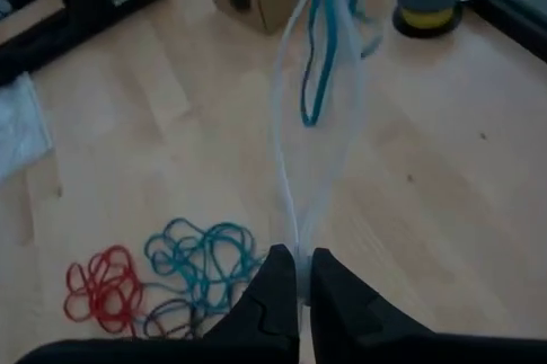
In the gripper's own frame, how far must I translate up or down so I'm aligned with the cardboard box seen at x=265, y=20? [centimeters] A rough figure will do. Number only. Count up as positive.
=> 10
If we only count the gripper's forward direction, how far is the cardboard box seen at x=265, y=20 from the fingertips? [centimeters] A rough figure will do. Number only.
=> 36
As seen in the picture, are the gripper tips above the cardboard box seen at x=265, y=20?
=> no
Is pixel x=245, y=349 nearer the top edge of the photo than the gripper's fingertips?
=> no
